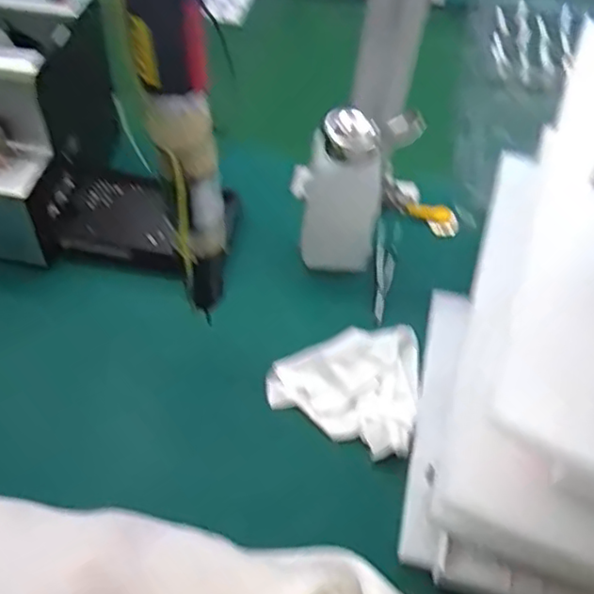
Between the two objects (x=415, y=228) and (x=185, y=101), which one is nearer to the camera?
(x=185, y=101)

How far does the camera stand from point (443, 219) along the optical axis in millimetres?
607

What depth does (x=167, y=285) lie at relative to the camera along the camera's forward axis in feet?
1.82

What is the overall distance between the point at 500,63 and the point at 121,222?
0.48m

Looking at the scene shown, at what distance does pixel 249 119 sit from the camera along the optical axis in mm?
921

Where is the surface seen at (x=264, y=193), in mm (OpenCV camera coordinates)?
(-50, -154, 1012)

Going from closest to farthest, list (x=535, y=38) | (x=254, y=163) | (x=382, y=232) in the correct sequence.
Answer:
(x=382, y=232)
(x=535, y=38)
(x=254, y=163)

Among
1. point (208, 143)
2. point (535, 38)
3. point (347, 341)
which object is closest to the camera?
point (208, 143)

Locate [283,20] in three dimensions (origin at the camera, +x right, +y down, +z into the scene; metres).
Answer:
(-0.021, -0.376, 0.946)

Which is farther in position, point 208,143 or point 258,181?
point 258,181

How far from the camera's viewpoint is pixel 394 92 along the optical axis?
52.8 cm

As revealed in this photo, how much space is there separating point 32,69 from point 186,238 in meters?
0.19

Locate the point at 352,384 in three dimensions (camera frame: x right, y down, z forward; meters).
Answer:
(0.039, 0.064, 0.475)

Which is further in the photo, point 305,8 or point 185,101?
point 305,8

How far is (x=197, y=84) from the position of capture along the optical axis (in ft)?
1.05

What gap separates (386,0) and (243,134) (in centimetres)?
46.4

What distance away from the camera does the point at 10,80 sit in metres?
0.48

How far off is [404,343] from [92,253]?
265mm

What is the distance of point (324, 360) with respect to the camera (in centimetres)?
48.3

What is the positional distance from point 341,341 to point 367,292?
9.7 centimetres

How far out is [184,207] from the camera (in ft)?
1.23

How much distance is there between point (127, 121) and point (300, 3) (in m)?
0.44

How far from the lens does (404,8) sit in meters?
0.49
